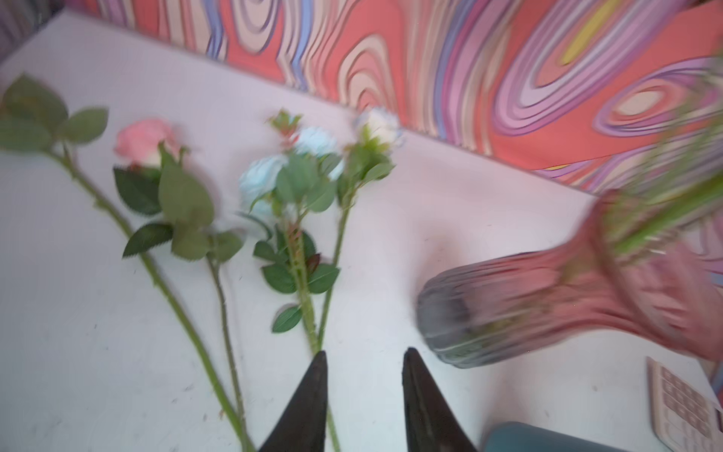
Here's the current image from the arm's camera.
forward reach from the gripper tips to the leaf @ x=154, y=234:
14.3 cm
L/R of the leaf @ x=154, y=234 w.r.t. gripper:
Left
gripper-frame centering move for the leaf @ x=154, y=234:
Left: 19.5 cm and down: 2.8 cm
